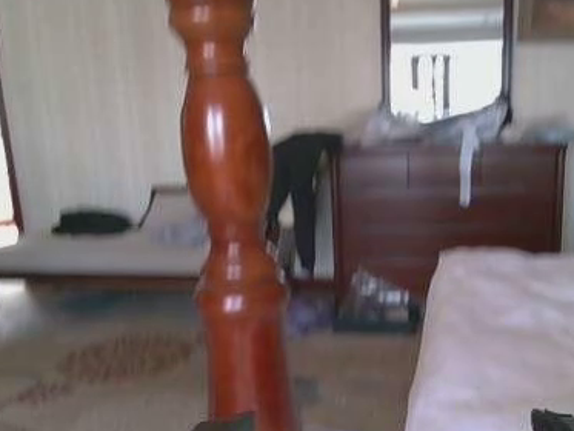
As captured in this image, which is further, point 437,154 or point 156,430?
point 437,154

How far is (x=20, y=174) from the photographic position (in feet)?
13.801

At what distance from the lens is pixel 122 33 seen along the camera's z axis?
12.781 feet

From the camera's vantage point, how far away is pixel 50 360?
2.797 meters

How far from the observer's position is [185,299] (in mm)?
3698

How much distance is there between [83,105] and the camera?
4027mm

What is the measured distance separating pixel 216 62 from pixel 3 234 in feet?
14.505

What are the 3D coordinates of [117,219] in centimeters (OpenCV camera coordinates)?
(-103.7, 3.6, 394.1)

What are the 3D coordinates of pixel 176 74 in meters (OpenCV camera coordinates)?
(-0.647, -0.829, 3.850)

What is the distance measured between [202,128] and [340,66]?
315.2cm

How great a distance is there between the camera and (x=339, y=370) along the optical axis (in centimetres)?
248.3

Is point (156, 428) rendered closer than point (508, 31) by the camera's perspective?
Yes

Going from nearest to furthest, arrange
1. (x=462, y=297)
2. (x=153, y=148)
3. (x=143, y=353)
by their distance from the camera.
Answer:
(x=462, y=297) → (x=143, y=353) → (x=153, y=148)

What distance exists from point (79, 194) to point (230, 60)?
3.790 meters

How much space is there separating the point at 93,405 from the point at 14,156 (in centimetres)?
240.4

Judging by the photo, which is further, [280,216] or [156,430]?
[280,216]

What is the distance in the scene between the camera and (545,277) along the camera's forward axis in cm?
137.7

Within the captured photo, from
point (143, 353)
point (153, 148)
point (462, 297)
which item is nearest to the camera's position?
point (462, 297)

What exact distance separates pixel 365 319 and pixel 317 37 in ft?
5.429

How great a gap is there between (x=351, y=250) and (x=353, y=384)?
1002 mm

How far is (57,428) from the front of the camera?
2132 millimetres

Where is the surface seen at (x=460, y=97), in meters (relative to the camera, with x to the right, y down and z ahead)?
(0.975, -0.656, 3.388)

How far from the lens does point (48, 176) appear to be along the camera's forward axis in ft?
13.641
